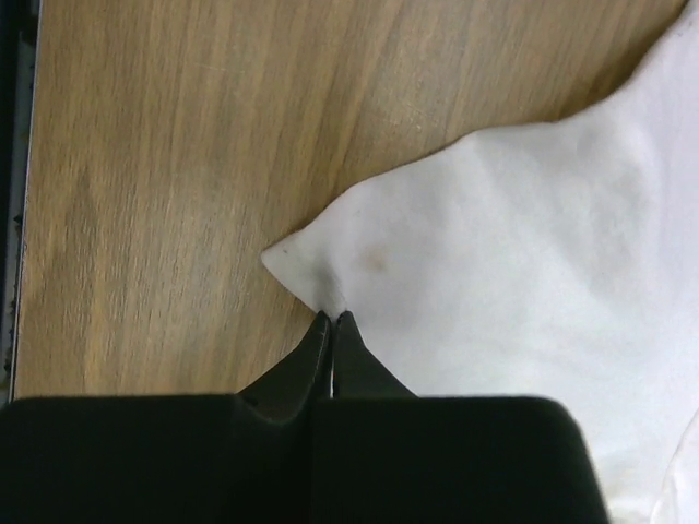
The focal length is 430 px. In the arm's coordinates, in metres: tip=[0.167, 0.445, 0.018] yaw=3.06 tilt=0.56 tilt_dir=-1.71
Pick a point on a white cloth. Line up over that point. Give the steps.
White cloth: pixel (522, 261)
Spot straight below the gripper: (335, 319)
Error right in the picture ≈ 0.062 m
Error up in the picture ≈ 0.021 m
Picture right, in the arm's axes = (cos(yaw), sin(yaw)) = (cos(3.06), sin(3.06)) = (-0.997, 0.082)
Picture up, in the arm's axes = (-sin(yaw), cos(yaw)) = (-0.082, -0.997)
Move = error right * picture right + error up * picture up = 0.062 * (-0.997, 0.082) + 0.021 * (-0.082, -0.997) = (-0.064, -0.016) m
Goal = tip + move = (0.167, 0.445) + (-0.064, -0.016) = (0.103, 0.429) m
Length of the move = sqrt((-0.064)^2 + (-0.016)^2) = 0.066 m
Lined up to begin with (within 0.02 m)? 0.066 >= 0.02, so no
